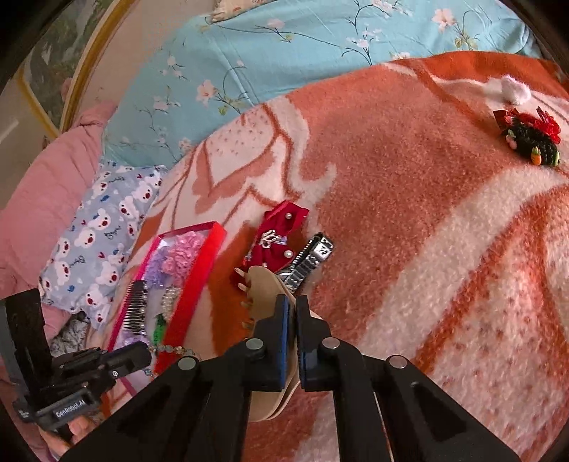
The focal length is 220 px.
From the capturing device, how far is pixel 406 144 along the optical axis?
0.687 feet

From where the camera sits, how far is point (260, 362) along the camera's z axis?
0.239ft

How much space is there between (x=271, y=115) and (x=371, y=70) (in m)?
0.220

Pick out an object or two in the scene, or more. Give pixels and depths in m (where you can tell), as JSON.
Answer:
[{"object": "red bow", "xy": [281, 234], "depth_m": 0.250}, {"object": "dark red-trimmed clip", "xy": [530, 139]}, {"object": "silver clip", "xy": [309, 259], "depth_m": 0.206}, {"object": "beige comb clip", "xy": [264, 284], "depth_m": 0.149}]

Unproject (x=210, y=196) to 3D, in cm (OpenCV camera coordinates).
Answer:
(-15.5, -9.5, 41.1)

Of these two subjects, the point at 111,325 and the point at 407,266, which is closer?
the point at 407,266

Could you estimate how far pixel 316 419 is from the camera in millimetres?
108

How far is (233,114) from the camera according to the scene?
44.9cm

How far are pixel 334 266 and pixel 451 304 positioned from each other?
0.108 meters

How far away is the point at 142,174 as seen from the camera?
57.5cm

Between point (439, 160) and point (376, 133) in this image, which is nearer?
point (439, 160)

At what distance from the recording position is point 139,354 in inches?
5.39

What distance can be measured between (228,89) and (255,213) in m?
0.326

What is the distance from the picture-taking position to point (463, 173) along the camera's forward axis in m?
0.146

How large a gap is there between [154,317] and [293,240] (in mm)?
255

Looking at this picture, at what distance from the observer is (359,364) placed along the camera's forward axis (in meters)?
0.065

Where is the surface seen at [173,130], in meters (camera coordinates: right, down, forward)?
(-0.320, -0.315, 0.488)

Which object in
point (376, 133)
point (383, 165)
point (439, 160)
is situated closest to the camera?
point (439, 160)
